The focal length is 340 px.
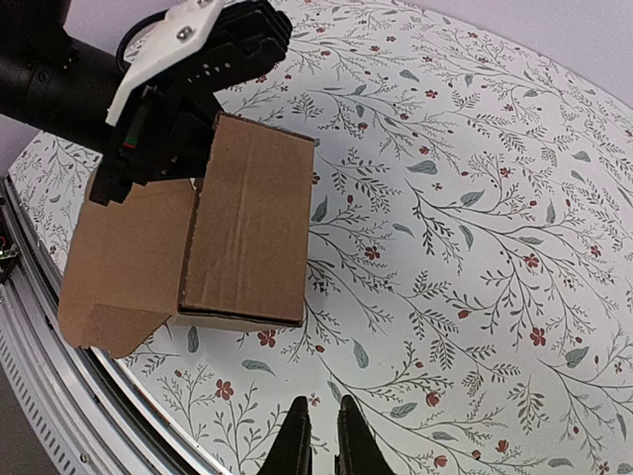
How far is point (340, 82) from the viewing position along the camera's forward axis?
0.420 meters

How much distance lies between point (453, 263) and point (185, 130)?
25.2cm

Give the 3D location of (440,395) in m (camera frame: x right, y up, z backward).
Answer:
(0.103, -0.134, -0.249)

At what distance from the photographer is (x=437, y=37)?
1.487ft

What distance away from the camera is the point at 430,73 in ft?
1.357

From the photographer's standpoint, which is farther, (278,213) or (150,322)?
(150,322)

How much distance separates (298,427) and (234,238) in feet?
0.335

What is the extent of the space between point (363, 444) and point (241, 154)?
5.88 inches

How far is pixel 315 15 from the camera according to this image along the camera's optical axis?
1.687 ft

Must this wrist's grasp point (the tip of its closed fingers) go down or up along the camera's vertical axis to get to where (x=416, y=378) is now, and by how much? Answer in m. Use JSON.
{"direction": "down", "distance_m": 0.068}

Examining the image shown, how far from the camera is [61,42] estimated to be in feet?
0.399

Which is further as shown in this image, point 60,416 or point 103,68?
point 60,416

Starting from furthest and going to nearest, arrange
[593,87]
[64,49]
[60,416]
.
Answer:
[593,87], [60,416], [64,49]

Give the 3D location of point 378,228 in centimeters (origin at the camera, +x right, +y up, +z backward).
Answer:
(5.8, 0.7, -32.3)

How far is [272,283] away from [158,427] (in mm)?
230

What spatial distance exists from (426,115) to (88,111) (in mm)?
357

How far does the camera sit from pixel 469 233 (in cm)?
30.8

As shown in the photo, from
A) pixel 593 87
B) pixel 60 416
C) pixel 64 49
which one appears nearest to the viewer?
pixel 64 49

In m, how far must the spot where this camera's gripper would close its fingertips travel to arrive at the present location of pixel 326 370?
0.188

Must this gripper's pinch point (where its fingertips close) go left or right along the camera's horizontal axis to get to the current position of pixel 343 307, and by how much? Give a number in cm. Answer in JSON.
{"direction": "right", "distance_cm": 2.2}

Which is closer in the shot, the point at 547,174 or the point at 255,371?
the point at 255,371

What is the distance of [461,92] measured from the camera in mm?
393

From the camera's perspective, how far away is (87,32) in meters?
0.501

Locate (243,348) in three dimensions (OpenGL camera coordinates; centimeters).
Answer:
(-6.6, -10.2, -28.6)

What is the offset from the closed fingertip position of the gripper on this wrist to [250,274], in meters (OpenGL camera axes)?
(-0.033, 0.034, -0.064)

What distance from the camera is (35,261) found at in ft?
1.179

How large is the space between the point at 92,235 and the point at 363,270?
0.822ft
